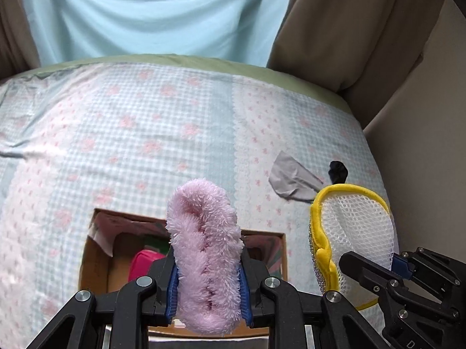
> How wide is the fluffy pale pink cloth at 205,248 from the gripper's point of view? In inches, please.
1.2 inches.
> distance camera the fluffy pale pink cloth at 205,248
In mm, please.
92 millimeters.
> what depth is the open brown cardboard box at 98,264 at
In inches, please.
11.7 inches.
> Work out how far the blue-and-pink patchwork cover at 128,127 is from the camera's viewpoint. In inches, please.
18.9 inches.
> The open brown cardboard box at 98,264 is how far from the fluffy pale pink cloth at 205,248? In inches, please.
11.6 inches.
